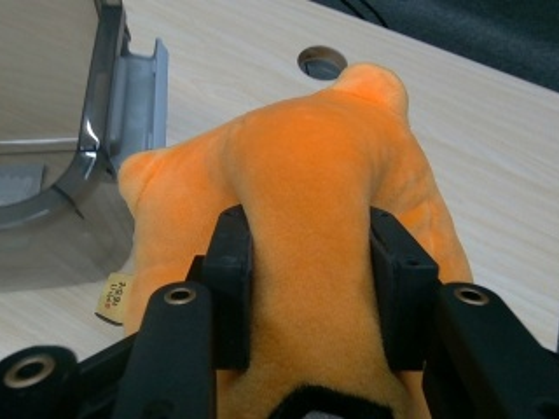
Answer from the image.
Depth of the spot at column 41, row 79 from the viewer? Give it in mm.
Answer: Close to 338 mm.
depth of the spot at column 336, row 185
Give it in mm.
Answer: The spot at column 336, row 185 sits about 88 mm away.
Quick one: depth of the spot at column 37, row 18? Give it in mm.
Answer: Roughly 376 mm.
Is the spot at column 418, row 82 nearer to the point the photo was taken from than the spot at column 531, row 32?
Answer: yes
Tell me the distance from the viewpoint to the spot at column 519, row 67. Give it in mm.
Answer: Close to 1380 mm.
